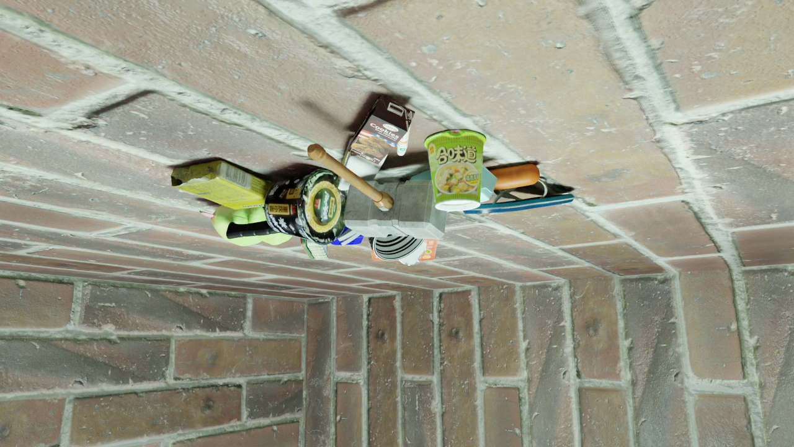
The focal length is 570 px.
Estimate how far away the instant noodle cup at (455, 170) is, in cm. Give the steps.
Edges: (455, 129), (455, 211)
Real size ≈ 12.9 cm
Size in the image = 211 − 129 = 82 px
Depth = focal length × real size ÷ size in the image = 570 × 12.9 ÷ 82 = 89.7 cm
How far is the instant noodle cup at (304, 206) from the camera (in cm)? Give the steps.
Edges: (264, 206), (344, 206)
Real size ≈ 15.2 cm
Size in the image = 344 − 264 = 80 px
Depth = focal length × real size ÷ size in the image = 570 × 15.2 ÷ 80 = 108.3 cm
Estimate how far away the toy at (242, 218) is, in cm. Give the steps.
Edges: (202, 213), (291, 236)
Real size ≈ 20.7 cm
Size in the image = √((291 − 202)² + (236 − 213)²) = 92 px
Depth = focal length × real size ÷ size in the image = 570 × 20.7 ÷ 92 = 128.2 cm
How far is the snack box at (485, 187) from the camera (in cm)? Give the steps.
Edges: (411, 176), (489, 200)
Real size ≈ 14.7 cm
Size in the image = √((489 − 411)² + (200 − 176)²) = 82 px
Depth = focal length × real size ÷ size in the image = 570 × 14.7 ÷ 82 = 102.2 cm
